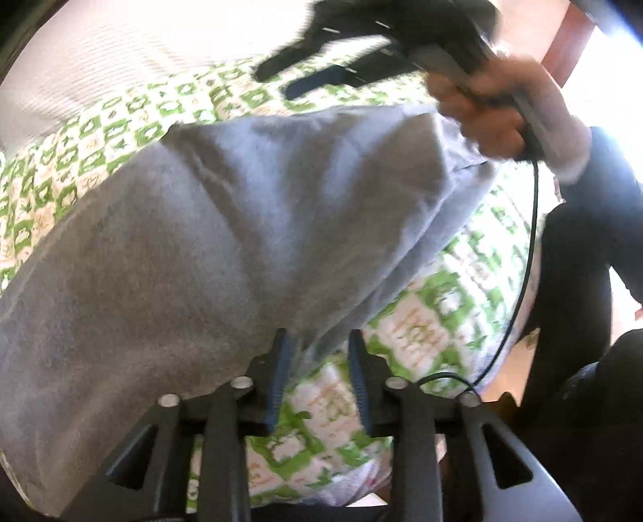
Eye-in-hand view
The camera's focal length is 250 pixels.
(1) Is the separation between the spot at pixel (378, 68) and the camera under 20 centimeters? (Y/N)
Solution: Y
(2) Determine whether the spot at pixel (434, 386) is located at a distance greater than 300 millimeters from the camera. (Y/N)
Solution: N
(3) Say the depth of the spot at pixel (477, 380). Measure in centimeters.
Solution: 18.5
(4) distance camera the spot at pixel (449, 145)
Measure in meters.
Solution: 0.255
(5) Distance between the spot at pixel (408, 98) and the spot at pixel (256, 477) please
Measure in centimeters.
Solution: 56.2
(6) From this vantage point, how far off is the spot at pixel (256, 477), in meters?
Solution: 0.127
